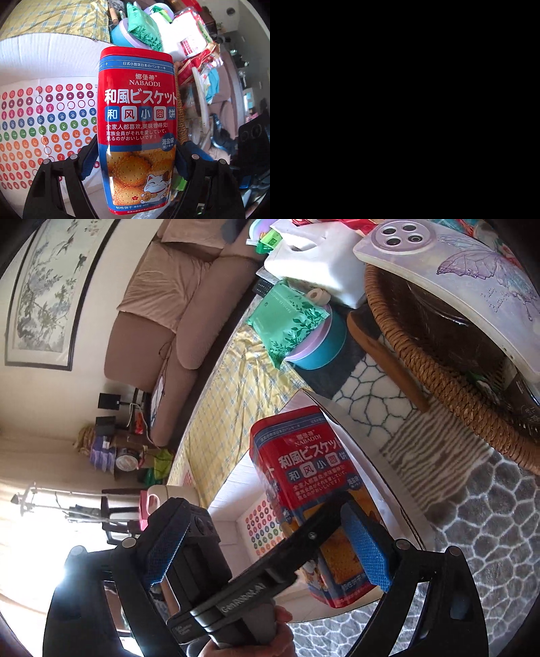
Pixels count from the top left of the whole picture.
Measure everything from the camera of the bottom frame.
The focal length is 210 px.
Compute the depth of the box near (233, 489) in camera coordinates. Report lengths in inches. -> Roughly 12.2 in
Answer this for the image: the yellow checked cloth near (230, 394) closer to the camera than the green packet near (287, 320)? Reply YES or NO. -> NO
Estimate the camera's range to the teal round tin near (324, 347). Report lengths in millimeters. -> Roughly 241 mm
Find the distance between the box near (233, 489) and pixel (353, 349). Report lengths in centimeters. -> Roughly 26.4 cm
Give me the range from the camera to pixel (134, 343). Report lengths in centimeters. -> Roughly 121.8 cm
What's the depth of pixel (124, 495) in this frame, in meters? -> Roughly 1.306 m
